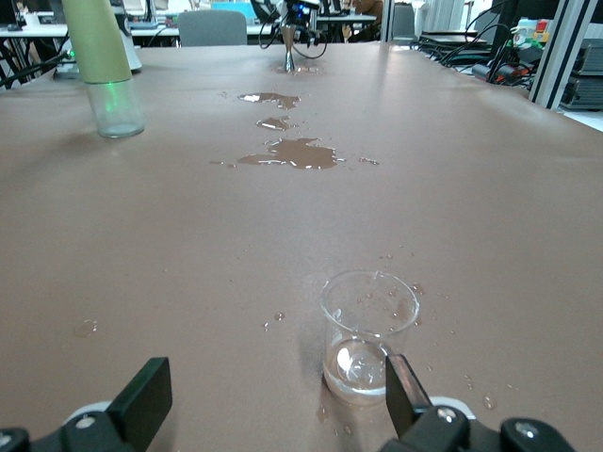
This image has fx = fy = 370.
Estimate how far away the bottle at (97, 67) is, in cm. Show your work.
Real span ≈ 6.8 cm
Endpoints: (80, 72), (126, 59)
Span in pixels = √((126 - 80)² + (72 - 59)²) = 48 px
Depth = focal length × real span / span in pixels = 370 × 6.8 / 48 = 52.4 cm
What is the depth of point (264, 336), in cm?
24.7
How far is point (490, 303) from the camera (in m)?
0.271
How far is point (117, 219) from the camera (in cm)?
37.3
